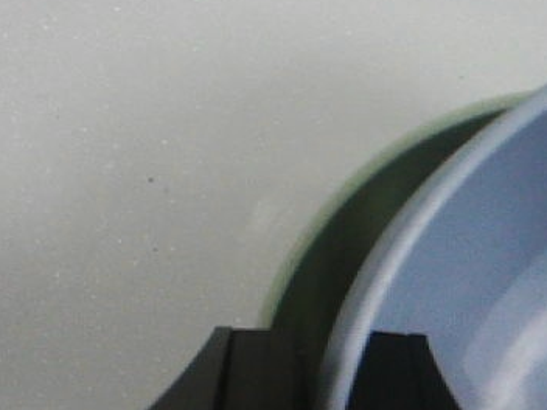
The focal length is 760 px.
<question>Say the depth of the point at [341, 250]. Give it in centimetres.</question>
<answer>About 20.4 centimetres</answer>
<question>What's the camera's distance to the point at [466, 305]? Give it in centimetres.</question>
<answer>About 15.0 centimetres</answer>
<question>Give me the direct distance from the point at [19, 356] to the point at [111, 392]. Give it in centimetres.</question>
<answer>About 2.5 centimetres</answer>
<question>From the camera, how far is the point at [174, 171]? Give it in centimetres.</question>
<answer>About 20.1 centimetres</answer>
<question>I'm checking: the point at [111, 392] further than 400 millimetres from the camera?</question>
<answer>Nope</answer>
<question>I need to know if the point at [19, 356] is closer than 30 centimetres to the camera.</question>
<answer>Yep</answer>
